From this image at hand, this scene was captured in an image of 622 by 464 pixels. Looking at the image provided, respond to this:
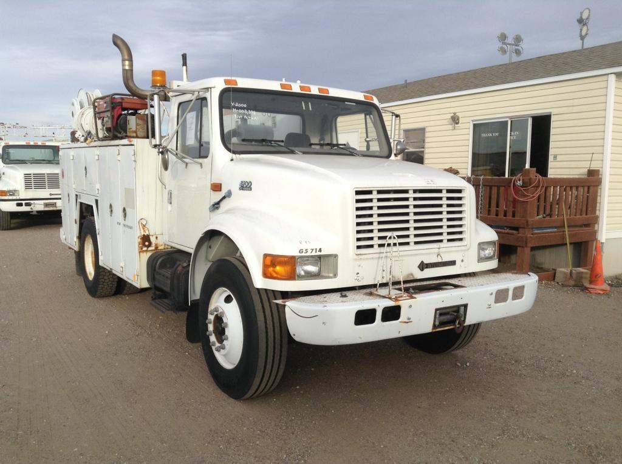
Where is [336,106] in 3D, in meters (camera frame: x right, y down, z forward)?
(0.24, -1.18, 5.12)

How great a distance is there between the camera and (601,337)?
568 centimetres

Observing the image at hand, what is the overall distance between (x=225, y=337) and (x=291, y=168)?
4.29 ft

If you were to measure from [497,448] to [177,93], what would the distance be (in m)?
3.85

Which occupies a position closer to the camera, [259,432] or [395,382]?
[259,432]

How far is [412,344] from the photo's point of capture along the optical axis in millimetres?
5234

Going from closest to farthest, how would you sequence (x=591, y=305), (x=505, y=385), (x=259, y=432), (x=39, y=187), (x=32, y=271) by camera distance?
(x=259, y=432)
(x=505, y=385)
(x=591, y=305)
(x=32, y=271)
(x=39, y=187)

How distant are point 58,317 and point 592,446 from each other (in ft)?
17.7

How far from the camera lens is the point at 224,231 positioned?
150 inches

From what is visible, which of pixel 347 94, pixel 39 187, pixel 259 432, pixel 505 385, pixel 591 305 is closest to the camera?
pixel 259 432

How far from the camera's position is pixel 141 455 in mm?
3262

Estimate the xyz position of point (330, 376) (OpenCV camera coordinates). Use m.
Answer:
(0.16, 1.20, 4.54)

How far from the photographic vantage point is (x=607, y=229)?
9.17 m

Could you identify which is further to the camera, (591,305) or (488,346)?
(591,305)

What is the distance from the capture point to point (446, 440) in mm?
3469

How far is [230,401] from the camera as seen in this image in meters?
4.00

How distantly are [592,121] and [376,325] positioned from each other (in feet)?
24.5

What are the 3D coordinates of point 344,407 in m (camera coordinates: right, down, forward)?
(0.24, 1.27, 3.94)

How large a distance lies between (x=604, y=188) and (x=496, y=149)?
2321 mm

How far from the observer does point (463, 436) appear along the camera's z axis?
3520 millimetres

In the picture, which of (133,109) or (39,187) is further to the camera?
(39,187)

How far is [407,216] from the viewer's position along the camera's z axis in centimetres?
376

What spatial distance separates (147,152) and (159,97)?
1053mm
